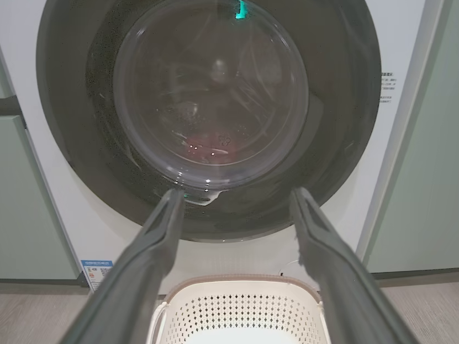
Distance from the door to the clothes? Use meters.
0.098 meters
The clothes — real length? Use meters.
0.094 meters
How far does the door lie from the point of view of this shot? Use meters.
0.471 meters
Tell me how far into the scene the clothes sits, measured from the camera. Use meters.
0.477 meters
